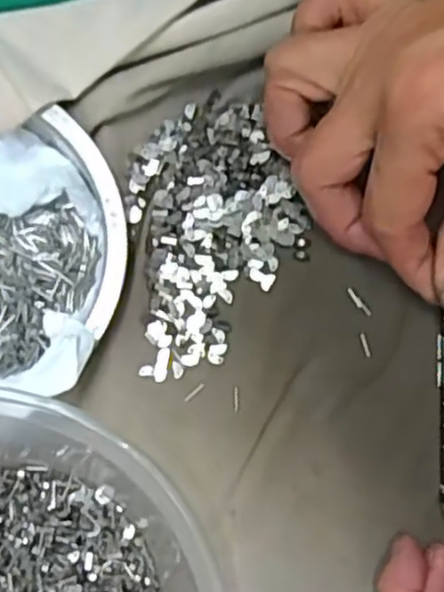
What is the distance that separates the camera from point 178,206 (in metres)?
0.271

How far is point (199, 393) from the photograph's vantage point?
0.258 meters

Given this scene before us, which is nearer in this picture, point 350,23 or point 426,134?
point 426,134

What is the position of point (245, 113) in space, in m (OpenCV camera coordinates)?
(0.009, -0.068, 0.281)

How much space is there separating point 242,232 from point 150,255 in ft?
0.118

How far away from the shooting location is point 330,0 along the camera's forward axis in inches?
10.07

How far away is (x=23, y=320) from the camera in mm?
262

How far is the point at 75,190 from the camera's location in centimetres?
26.5

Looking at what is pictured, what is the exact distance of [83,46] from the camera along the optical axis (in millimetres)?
268

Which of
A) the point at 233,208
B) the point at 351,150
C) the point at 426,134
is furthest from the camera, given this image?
the point at 233,208

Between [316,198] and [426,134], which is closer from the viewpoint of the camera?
[426,134]

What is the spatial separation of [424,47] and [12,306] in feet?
0.534

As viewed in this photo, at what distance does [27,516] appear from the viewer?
24.0cm

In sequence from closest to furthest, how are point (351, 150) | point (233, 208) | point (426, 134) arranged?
point (426, 134) → point (351, 150) → point (233, 208)

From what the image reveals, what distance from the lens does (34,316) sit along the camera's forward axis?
26.2cm

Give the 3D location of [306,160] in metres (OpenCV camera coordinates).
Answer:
(0.029, -0.045, 0.254)

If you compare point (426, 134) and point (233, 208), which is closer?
point (426, 134)

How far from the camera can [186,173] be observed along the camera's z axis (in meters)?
0.274

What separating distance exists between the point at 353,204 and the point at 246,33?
0.074 metres

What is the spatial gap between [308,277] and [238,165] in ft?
0.163

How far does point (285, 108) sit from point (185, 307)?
0.258 feet

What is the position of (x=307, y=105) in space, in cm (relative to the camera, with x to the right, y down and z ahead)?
(3.0, -6.5, 26.0)

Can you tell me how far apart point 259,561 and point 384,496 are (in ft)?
0.172
